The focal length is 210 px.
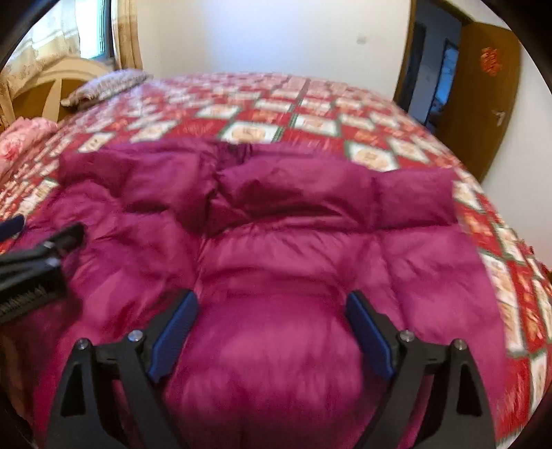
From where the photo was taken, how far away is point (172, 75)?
1575 millimetres

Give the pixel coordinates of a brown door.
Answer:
[483,104]

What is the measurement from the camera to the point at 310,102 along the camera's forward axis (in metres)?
0.484

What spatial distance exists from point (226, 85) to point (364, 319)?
828 millimetres

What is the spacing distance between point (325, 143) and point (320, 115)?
0.530ft

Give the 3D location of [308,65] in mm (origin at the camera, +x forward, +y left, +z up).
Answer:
(1477, -365, 1584)

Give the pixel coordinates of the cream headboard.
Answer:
(52, 83)

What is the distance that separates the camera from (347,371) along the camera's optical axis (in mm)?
71

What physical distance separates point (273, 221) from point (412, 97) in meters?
4.258

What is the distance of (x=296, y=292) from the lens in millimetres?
109

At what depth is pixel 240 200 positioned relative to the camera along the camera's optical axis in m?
0.134

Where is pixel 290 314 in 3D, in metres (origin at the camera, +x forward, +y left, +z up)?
(0.095, -0.010, -0.037)

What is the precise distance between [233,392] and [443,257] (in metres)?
0.144

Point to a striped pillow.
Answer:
[107,85]

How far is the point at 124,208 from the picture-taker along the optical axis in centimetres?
13.1

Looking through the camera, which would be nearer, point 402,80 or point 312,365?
point 312,365

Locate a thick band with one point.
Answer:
(311, 187)

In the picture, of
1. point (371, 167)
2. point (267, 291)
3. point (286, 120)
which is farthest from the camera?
point (286, 120)

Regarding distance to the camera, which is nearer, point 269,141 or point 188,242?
point 188,242

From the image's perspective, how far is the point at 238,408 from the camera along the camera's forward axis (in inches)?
2.41

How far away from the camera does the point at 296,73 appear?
155.5 cm
